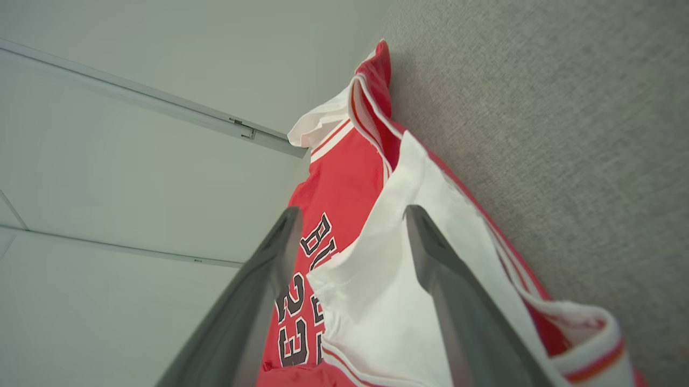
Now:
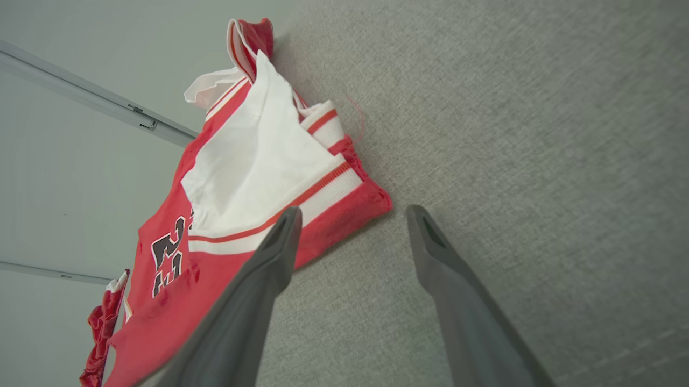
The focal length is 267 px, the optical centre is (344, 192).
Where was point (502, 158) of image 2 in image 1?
out of view
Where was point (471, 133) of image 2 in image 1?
out of view
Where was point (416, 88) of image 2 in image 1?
out of view
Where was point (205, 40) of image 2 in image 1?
[290, 42]
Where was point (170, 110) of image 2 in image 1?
[265, 118]
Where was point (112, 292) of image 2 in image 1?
hidden
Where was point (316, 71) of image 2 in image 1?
[489, 141]
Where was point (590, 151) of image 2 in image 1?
out of view
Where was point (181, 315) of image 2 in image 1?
out of view
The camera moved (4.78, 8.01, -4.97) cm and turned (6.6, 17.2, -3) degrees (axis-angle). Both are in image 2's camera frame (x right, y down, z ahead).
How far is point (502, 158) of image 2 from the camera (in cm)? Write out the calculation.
Same point in image 1: out of view, so can't triangulate
Estimated depth: about 9.3 cm
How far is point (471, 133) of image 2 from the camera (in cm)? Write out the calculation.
Same point in image 1: out of view, so can't triangulate
Estimated depth: about 10.2 cm
